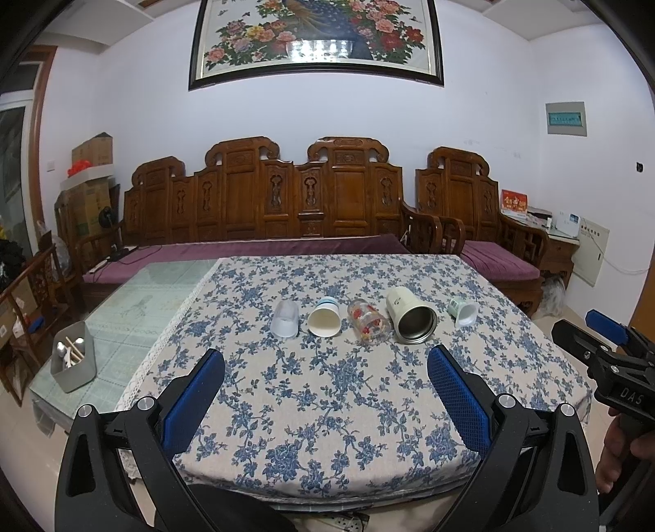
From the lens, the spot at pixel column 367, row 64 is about 1.24 meters away.
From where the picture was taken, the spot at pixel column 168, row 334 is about 0.51 meters away.
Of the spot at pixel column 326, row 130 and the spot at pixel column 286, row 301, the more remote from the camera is the spot at pixel column 326, row 130.
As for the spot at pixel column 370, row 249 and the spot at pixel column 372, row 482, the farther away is the spot at pixel column 370, row 249.
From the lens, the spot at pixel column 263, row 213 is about 1.57 meters away.
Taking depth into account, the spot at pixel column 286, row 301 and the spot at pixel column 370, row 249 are 0.89 meters apart.
